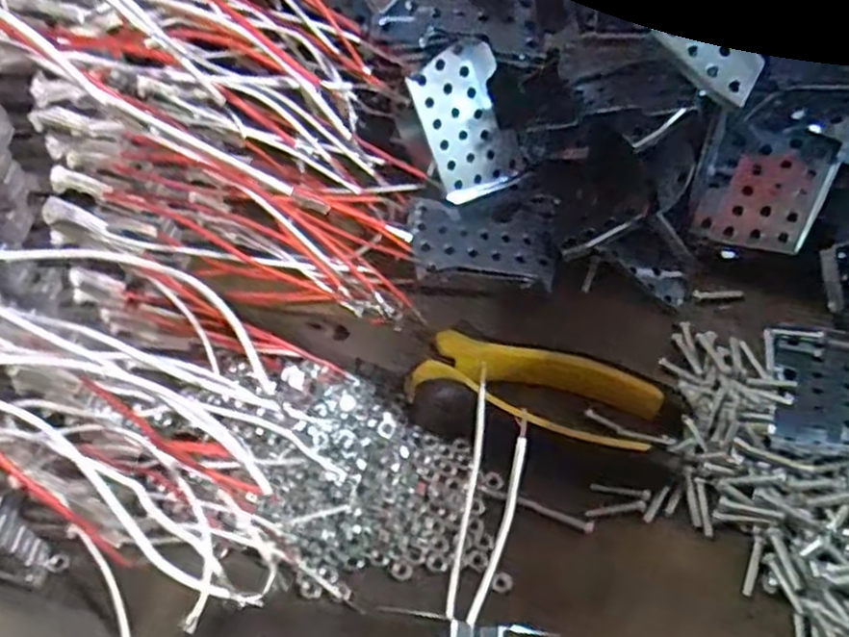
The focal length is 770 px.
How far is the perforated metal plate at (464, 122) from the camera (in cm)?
33.9
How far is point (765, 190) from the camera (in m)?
0.323
